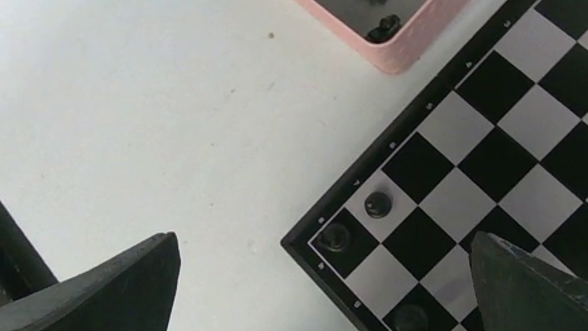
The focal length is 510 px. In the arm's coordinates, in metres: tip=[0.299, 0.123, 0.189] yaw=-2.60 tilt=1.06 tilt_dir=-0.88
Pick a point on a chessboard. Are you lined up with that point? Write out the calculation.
Chessboard: pixel (573, 137)
Where the gripper would land if lowered vertically: (396, 253)
Gap right in the image ≈ 0.100 m
Gap up in the image ≈ 0.061 m
Image right, in the arm's axes = (cos(yaw), sin(yaw)) = (cos(-2.60), sin(-2.60)) = (-0.857, -0.516)
Image up, in the arm's axes = (-sin(yaw), cos(yaw)) = (0.516, -0.857)
Move = gap right × image right + gap up × image up = 0.100 × (-0.857, -0.516) + 0.061 × (0.516, -0.857) = (-0.054, -0.104) m
New position = tip + move = (0.299, 0.123) + (-0.054, -0.104) = (0.245, 0.019) m
Length of the move = √((-0.054)² + (-0.104)²) = 0.117 m
Lined up (within 0.02 m)? 0.117 ≥ 0.02, so no
